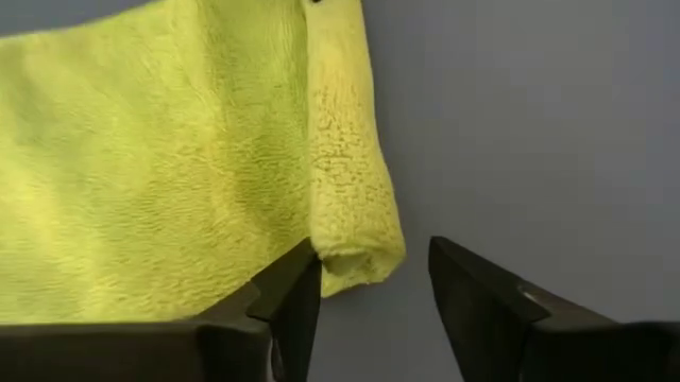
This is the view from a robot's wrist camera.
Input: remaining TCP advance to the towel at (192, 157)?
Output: Still 4.6 centimetres.
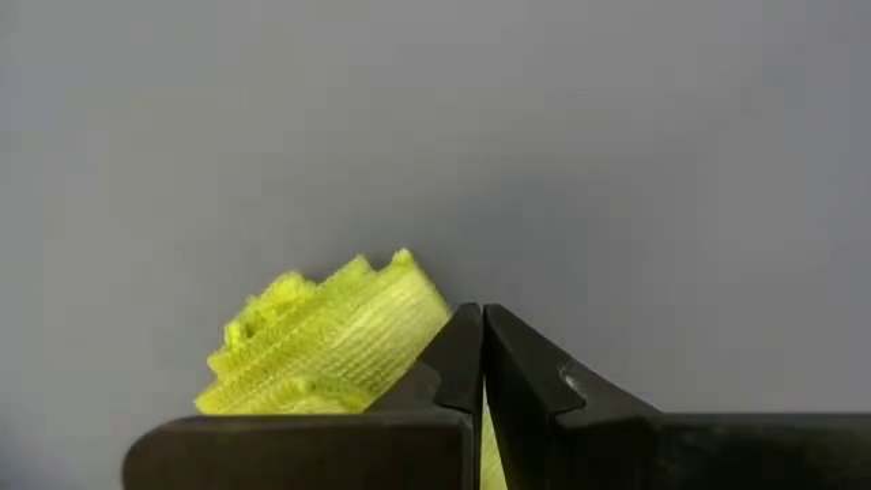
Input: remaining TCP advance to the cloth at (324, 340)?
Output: Still 0.6 centimetres.
